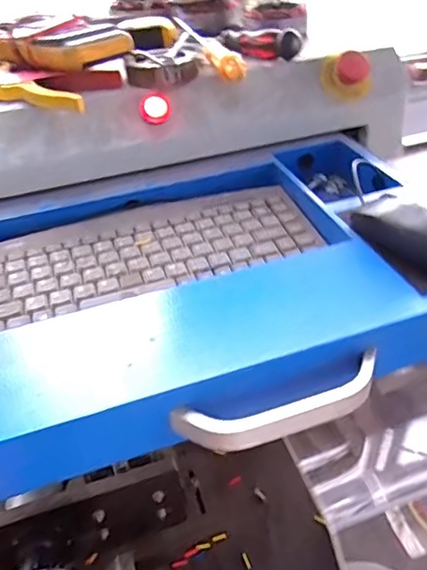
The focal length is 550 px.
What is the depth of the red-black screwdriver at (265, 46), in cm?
63.4
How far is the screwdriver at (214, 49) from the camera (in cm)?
65.1
